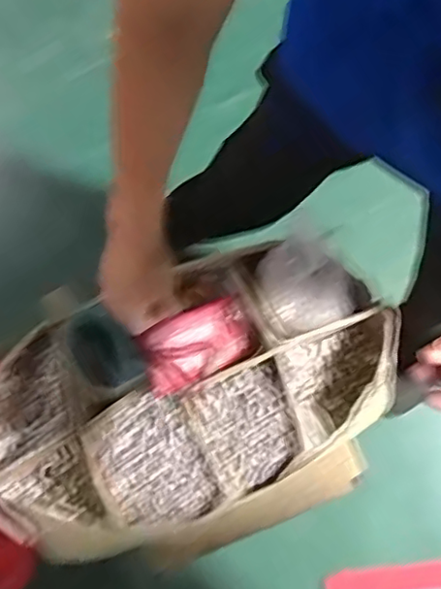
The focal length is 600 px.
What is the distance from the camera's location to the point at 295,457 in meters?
0.729

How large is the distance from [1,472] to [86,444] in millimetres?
113

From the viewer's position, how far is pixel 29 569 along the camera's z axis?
43.38 inches

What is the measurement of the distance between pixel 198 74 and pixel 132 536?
54.5 cm

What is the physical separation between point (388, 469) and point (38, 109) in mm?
1129

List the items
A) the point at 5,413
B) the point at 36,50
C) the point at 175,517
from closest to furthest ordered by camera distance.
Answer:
the point at 175,517, the point at 5,413, the point at 36,50

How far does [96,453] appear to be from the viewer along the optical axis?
2.442 feet

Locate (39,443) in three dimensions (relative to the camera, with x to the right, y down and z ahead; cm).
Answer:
(-22.6, 18.1, 79.1)

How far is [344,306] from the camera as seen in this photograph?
2.506ft

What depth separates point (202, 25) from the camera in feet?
1.164

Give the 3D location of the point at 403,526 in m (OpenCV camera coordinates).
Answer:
(0.371, 0.457, 1.267)

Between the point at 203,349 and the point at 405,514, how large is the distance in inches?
30.37

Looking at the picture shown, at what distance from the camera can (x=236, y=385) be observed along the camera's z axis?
77.3 centimetres

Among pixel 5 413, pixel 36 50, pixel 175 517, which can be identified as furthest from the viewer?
pixel 36 50

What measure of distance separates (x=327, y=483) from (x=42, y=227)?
86.0cm

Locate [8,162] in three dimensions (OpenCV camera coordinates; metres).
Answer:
(-0.479, -0.304, 1.350)

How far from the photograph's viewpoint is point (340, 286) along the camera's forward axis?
76.5 cm

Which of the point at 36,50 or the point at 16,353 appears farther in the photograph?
the point at 36,50

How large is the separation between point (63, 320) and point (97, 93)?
794mm

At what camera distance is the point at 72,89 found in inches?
54.89

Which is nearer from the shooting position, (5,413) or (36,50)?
(5,413)

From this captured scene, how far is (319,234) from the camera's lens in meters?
0.740
